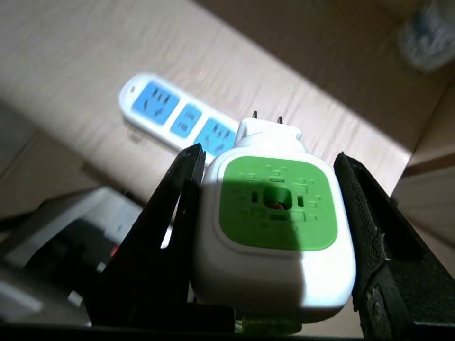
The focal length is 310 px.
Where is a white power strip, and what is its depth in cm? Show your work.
Pixel: (169, 114)
Endpoints: (163, 142), (190, 95)
Size in the image = sqrt((190 - 163)^2 + (142 - 95)^2) = 54 px
Actual size ≈ 5.2 cm
Distance from the camera = focal length * actual size / size in the image = 310 * 5.2 / 54 = 29.9 cm
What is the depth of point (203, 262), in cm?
7.6
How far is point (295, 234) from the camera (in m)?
0.079
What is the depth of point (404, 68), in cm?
37.2
